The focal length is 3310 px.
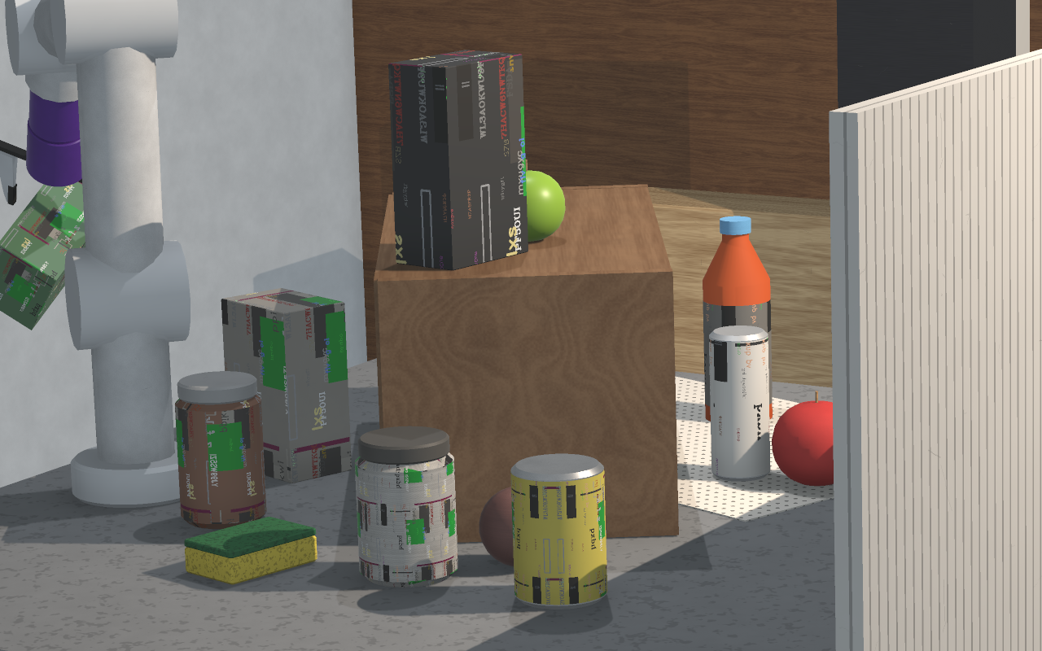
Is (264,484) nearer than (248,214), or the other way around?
(264,484)

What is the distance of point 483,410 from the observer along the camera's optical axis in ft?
9.129

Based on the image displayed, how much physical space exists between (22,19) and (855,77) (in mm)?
1440

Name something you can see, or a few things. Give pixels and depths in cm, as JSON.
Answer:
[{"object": "can", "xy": [558, 530], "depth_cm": 259.1}, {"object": "box", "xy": [458, 159], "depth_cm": 278.6}]

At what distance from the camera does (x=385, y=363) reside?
2773 millimetres

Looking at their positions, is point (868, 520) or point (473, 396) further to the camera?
point (473, 396)

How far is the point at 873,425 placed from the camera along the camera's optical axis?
6.908 feet

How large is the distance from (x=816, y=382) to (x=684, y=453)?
4.886 feet

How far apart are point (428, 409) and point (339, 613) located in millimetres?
238

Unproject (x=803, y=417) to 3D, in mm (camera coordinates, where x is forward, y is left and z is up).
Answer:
(2924, -249, -81)

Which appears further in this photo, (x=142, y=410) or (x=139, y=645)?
(x=142, y=410)

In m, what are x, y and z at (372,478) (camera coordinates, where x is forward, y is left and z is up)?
(2.667, 0.120, -0.124)

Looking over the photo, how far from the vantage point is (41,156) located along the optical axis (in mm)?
3283

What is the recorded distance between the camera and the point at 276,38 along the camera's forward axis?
6.346 metres

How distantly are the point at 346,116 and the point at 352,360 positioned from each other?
19.35 inches

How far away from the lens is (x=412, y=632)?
2.560 meters

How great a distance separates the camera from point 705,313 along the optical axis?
3189 mm

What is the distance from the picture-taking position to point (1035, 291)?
230.5cm
